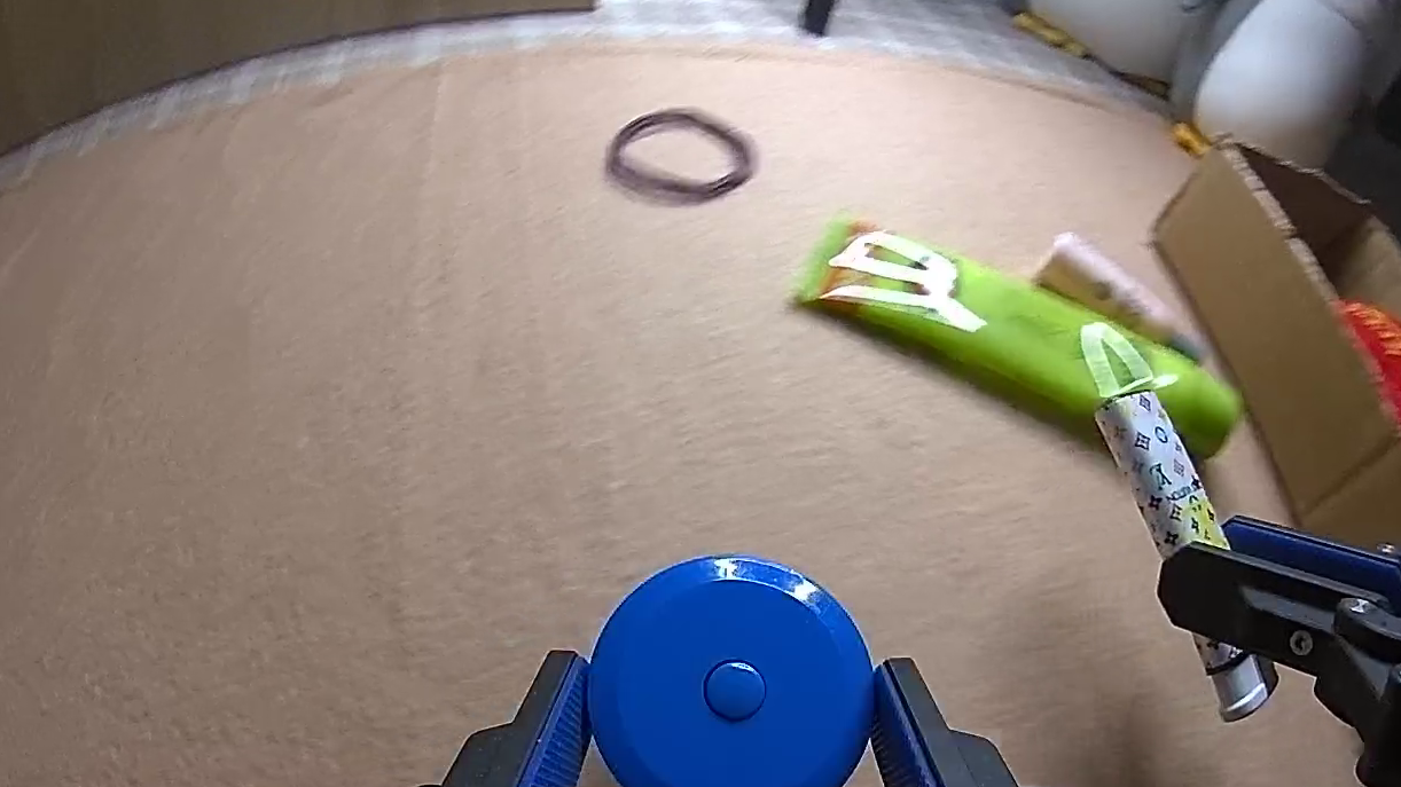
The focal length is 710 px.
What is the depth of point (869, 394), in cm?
20.2
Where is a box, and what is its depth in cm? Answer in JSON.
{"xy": [1265, 242], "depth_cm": 20.8}
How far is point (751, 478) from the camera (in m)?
0.183
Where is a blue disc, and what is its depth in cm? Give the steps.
Position in the image: (729, 682)
Opposite edges: (588, 695), (873, 695)
Span in pixels = 873 - 588 = 285 px
Real span ≈ 4.7 cm
Distance = focal length * real span / span in pixels = 710 * 4.7 / 285 = 11.7 cm
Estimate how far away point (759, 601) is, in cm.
11.6
